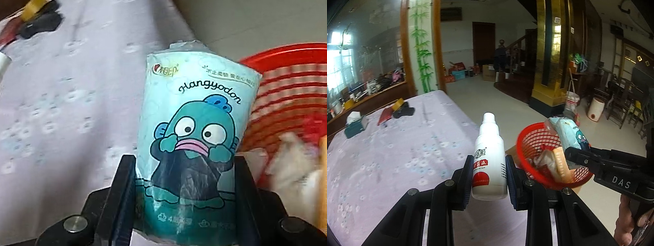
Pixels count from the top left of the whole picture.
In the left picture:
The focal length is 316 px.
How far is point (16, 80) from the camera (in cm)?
48.0
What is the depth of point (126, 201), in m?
0.090
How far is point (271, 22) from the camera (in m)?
1.752
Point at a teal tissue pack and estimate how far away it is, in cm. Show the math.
Position in the image: (191, 138)
Opposite edges: (138, 140), (235, 154)
Apparent span = √((235 − 138)² + (154 − 140)²) = 98 px
True span ≈ 3.6 cm
Distance from the camera = focal length × true span / apparent span = 316 × 3.6 / 98 = 11.6 cm
